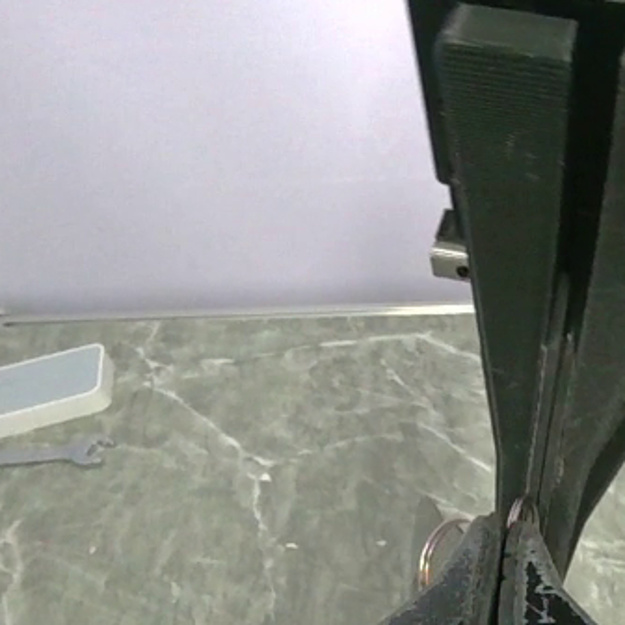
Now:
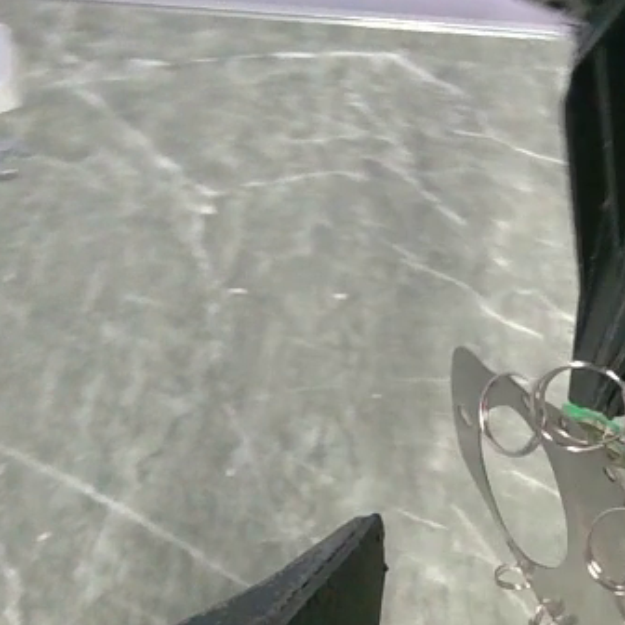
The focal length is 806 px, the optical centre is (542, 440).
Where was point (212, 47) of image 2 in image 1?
[271, 344]
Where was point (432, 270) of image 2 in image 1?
[463, 512]
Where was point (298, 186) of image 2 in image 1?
[343, 451]
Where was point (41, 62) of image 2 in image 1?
[130, 369]
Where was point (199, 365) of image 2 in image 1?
[256, 615]
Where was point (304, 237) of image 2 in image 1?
[349, 493]
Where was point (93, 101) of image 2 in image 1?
[171, 396]
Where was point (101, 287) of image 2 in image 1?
[171, 552]
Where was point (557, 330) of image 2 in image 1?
[580, 556]
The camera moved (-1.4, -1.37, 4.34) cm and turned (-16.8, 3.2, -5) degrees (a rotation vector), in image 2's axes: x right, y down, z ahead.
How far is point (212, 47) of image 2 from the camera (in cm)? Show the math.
Same point in image 1: (271, 344)
Lens distortion: small
Corrected for the turn = (271, 344) rotated by (16.8, -3.2, 5) degrees = (214, 54)
Disparity in y = 54 - 47 = 7 px, too small to triangulate
Estimated depth: about 61.9 cm
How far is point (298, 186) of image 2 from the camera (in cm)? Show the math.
Same point in image 1: (343, 451)
Lens distortion: small
Corrected for the turn = (343, 451) rotated by (16.8, -3.2, 5) degrees = (295, 186)
Disparity in x = 295 - 298 = -3 px, too small to triangulate
Estimated depth: about 56.2 cm
